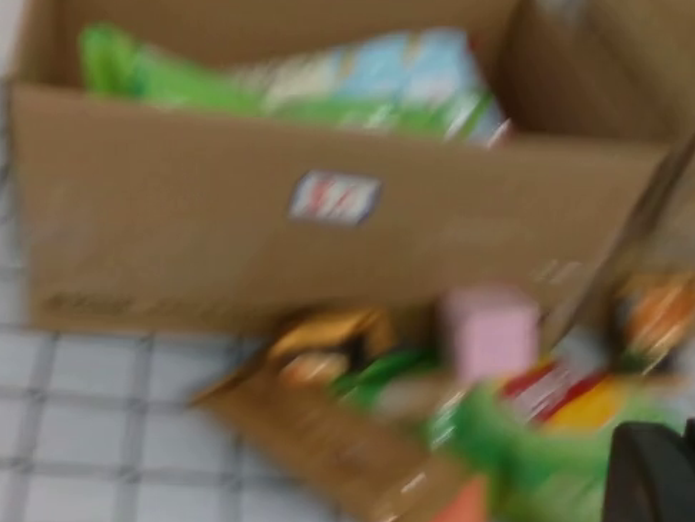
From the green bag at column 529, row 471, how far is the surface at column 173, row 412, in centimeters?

It's about 18.0 cm.

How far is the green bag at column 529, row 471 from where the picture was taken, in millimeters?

The camera is 423 mm from the green bag at column 529, row 471.

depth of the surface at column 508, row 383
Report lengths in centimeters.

Its depth is about 45.1 cm.

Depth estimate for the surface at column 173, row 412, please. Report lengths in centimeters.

44.0 cm from the camera.

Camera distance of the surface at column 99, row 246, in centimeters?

Estimated at 40.5 cm.

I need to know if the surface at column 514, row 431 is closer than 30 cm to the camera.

No

